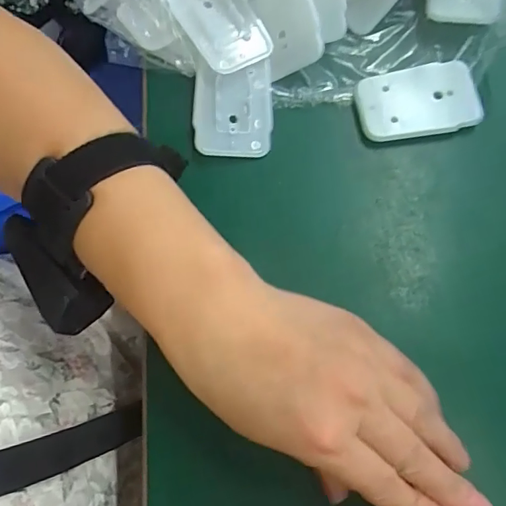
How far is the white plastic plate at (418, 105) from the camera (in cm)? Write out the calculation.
Opposite edges: (358, 115), (476, 88)
Actual size ≈ 7.1 cm
Size in the image = √((476 − 358)² + (115 − 88)²) = 121 px
Focal length ≈ 480 px
Distance = focal length × actual size / size in the image = 480 × 7.1 / 121 = 28.2 cm
